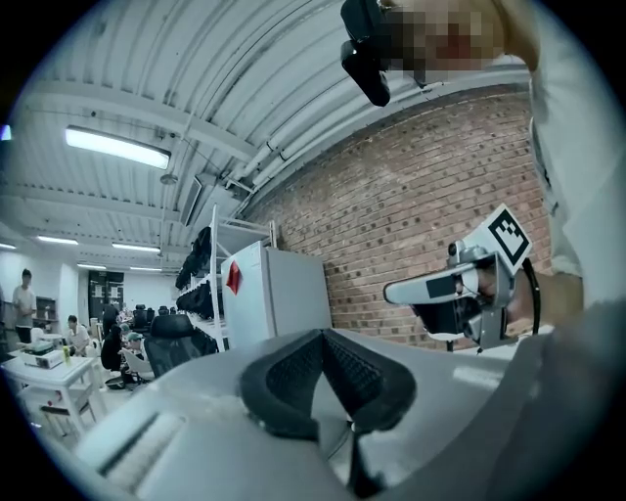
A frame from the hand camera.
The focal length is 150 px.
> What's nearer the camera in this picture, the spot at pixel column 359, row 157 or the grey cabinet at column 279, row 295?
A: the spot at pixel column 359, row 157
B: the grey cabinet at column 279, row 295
B
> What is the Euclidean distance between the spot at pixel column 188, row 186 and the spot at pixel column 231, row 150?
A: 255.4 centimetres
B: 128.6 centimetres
B
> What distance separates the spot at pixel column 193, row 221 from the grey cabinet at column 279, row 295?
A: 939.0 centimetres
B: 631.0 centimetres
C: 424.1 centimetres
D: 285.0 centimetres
D
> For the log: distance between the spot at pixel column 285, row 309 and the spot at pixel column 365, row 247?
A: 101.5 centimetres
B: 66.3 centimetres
B
